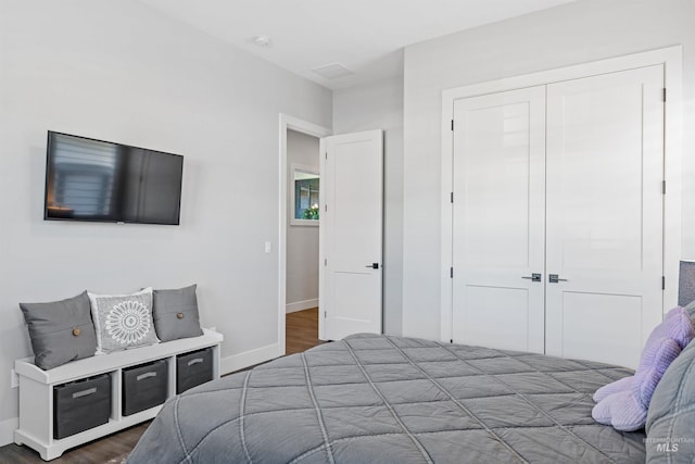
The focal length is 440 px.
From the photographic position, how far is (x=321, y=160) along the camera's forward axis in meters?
5.22

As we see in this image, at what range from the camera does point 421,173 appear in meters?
3.99

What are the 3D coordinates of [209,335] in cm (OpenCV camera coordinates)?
(-108, 80, 344)

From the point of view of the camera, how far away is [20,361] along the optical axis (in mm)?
2602

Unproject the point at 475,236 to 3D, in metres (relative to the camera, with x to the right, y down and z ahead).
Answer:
(1.06, 0.04, 3.69)

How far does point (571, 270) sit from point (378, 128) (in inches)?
102

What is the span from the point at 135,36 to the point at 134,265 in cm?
170

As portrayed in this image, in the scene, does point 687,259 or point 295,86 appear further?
point 295,86

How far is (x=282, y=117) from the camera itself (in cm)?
462

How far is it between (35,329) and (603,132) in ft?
12.7

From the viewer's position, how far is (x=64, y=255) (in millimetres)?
2865

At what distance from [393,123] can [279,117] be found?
1246mm

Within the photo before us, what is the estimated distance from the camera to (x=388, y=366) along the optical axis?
1.97 m

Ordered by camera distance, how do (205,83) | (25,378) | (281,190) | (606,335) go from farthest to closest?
(281,190) → (205,83) → (606,335) → (25,378)

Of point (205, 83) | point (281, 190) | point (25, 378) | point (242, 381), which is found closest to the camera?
point (242, 381)

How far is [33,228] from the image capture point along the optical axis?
2.71m

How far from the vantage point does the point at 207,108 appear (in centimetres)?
384

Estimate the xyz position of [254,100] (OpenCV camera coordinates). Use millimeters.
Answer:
(-901, -1275, 4297)

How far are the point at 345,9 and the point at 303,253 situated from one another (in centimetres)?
448

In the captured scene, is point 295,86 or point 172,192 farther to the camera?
point 295,86

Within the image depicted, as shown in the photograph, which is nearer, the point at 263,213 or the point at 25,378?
the point at 25,378

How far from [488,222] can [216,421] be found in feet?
9.14

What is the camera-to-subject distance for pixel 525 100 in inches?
137
